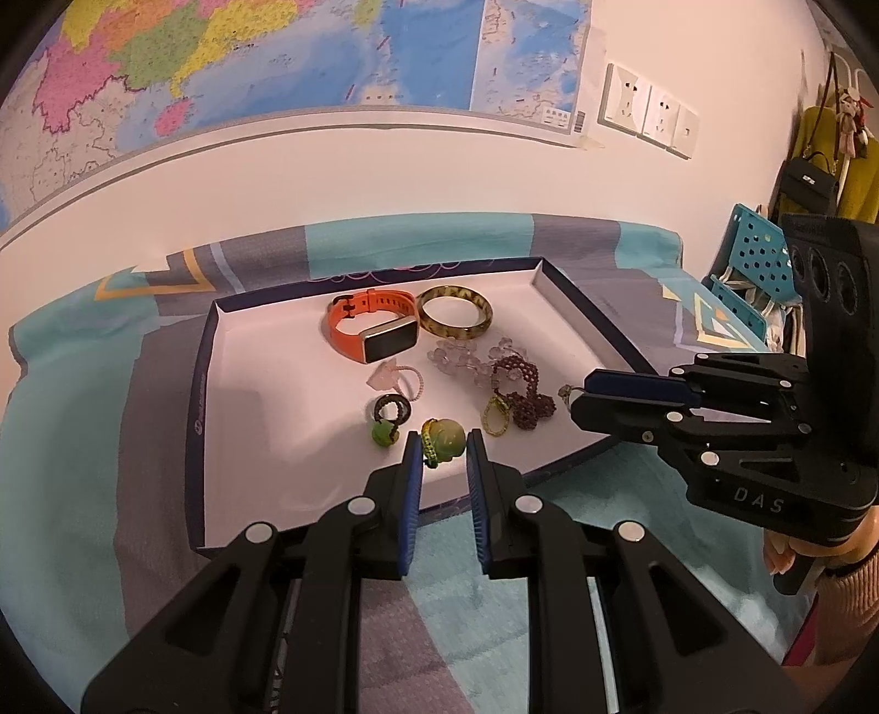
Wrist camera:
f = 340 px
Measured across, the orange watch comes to 6.1 centimeters.
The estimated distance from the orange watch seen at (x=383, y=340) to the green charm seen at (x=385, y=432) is 6.5 centimeters.
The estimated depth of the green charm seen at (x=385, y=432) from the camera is 18.2 centimeters.
